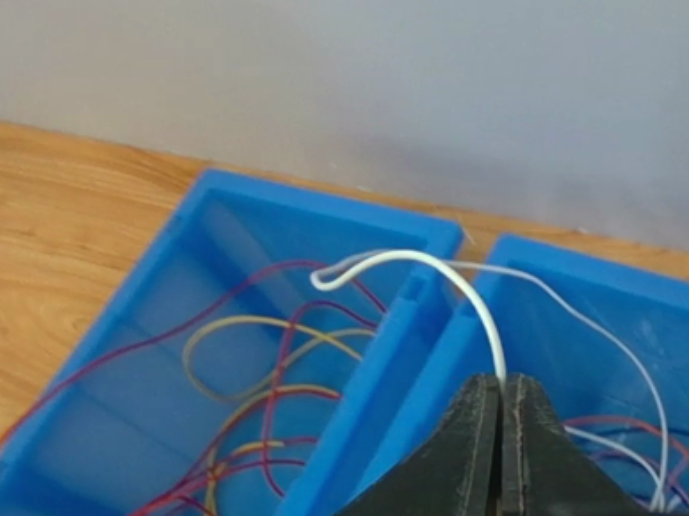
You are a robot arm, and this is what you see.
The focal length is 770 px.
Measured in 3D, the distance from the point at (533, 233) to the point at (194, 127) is 26 centimetres.
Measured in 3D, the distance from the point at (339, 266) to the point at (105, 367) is 12 centimetres.
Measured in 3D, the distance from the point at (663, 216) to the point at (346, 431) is 21 centimetres.
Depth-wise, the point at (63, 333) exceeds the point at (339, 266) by 16 centimetres.
